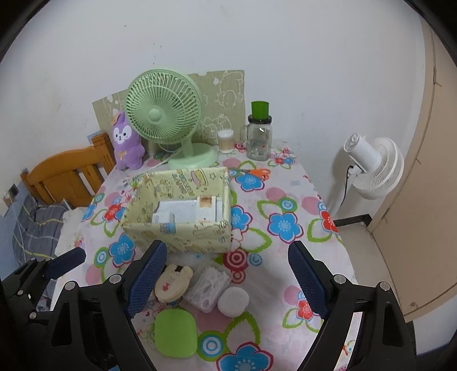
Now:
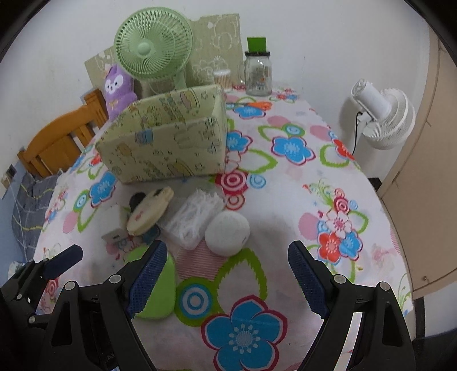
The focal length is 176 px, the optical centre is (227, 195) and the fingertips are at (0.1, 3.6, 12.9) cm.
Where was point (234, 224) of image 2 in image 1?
[238, 297]
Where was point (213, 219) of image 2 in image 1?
[223, 292]
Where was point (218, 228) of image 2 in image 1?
[227, 299]
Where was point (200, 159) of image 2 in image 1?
[212, 245]
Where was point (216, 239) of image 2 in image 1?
[225, 306]
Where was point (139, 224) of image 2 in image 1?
[168, 295]
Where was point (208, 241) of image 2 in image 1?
[220, 307]
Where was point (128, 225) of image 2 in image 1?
[157, 293]
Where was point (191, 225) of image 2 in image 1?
[207, 296]
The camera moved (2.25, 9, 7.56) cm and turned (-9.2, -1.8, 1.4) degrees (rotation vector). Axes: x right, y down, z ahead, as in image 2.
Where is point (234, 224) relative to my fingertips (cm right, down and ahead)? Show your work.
Match in image 1: (238, 297)
Lens distortion: too large to triangulate
Estimated depth ≈ 19.6 cm
Right of the camera = (x - centre x) * depth / focal length = (234 - 227) * 19.6 / 176 = 0.8 cm
Down from the camera = (y - centre y) * depth / focal length = (224 - 195) * 19.6 / 176 = 3.2 cm
Offset = (right, down, depth) - fingertips = (0.8, 3.2, 19.6) - (0.1, 3.6, 12.9) = (0.7, -0.4, 6.7) cm
Would closing now pinch that exact spot? no
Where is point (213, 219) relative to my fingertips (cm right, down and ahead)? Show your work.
Match in image 1: (223, 292)
Lens distortion: too large to triangulate
Estimated depth ≈ 21.4 cm
Right of the camera = (x - centre x) * depth / focal length = (213 - 227) * 21.4 / 176 = -1.7 cm
Down from the camera = (y - centre y) * depth / focal length = (219 - 195) * 21.4 / 176 = 2.9 cm
Offset = (right, down, depth) - fingertips = (-1.7, 2.9, 21.4) - (0.1, 3.6, 12.9) = (-1.8, -0.7, 8.5) cm
Would closing now pinch that exact spot? no
